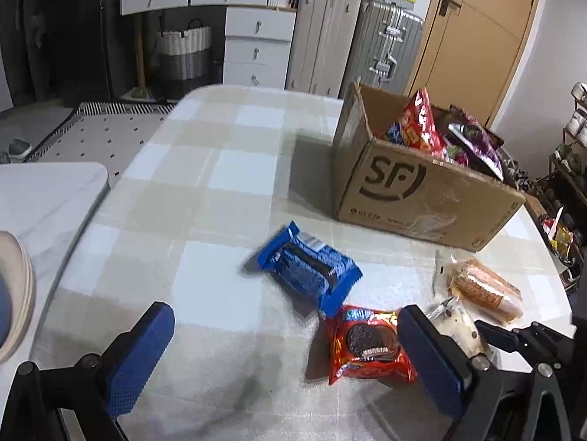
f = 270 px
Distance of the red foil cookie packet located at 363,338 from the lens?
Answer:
191 millimeters
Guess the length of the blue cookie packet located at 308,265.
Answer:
84 millimeters
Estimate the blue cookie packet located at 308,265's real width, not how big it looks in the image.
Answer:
51 millimeters
